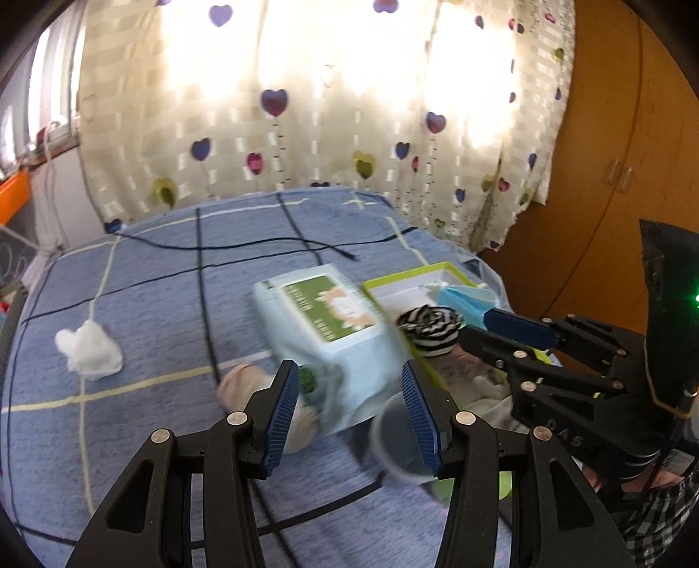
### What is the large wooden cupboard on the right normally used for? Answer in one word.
Storage

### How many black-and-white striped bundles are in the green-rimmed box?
There is one black-and-white striped bundle in the box.

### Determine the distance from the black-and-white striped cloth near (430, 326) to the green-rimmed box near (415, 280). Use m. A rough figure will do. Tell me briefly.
Just about 0.10 m.

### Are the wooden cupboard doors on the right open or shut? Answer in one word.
Shut

